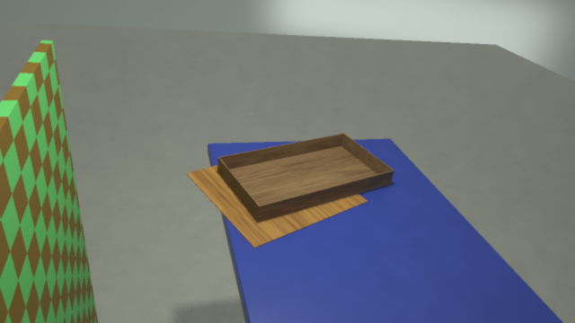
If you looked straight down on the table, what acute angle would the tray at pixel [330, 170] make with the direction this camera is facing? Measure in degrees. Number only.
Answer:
55
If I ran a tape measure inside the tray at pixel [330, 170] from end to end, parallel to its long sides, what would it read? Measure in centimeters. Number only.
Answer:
34.4
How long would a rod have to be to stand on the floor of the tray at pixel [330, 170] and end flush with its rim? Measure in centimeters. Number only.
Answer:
3.7
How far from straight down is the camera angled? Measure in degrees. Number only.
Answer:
59
